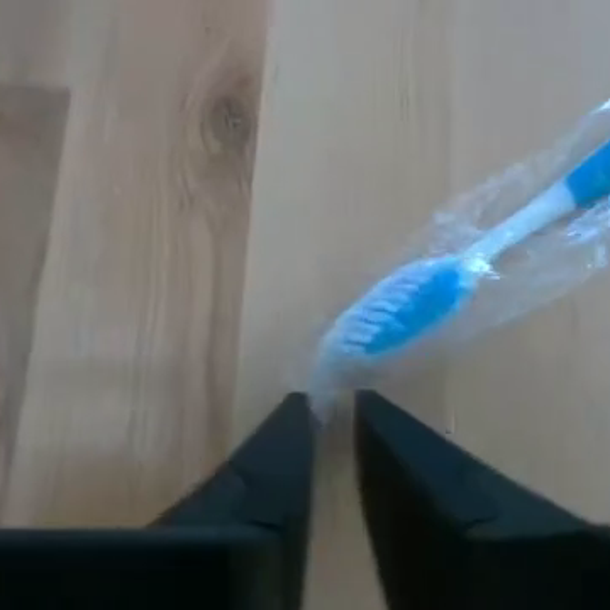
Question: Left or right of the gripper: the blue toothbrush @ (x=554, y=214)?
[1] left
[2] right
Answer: 2

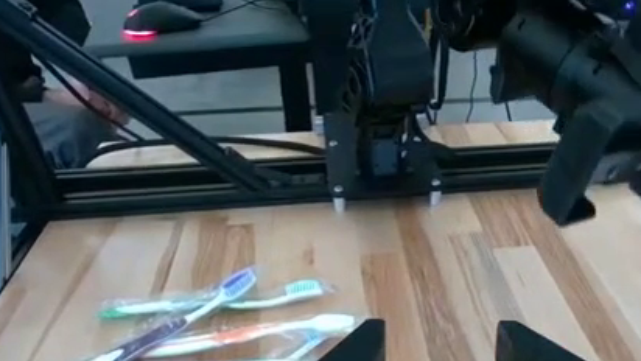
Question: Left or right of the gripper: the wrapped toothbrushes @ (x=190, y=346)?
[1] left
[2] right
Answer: 1

